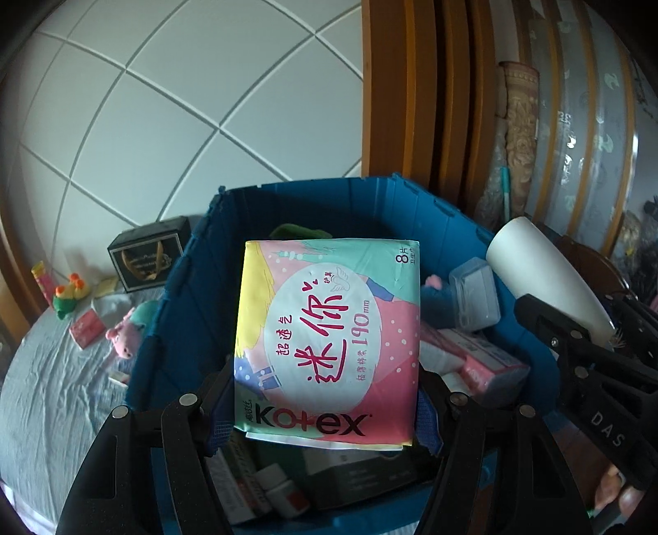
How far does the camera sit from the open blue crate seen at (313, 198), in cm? 53.8 centimetres
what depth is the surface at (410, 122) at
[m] 0.605 metres
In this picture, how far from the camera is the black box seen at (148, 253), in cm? 62.1 centimetres
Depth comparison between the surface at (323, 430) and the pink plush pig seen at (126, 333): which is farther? the pink plush pig seen at (126, 333)
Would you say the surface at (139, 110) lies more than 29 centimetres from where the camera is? yes
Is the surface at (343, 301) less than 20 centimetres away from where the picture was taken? yes
